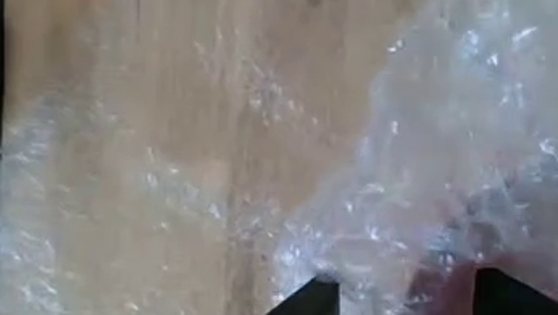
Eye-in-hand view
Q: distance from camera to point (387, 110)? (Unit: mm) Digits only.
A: 194
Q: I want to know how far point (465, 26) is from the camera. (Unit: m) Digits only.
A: 0.189
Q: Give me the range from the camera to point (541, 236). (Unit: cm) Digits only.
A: 17.5
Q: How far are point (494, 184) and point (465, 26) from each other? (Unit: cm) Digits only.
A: 5.9
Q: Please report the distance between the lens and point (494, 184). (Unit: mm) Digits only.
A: 181
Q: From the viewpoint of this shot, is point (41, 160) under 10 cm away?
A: No
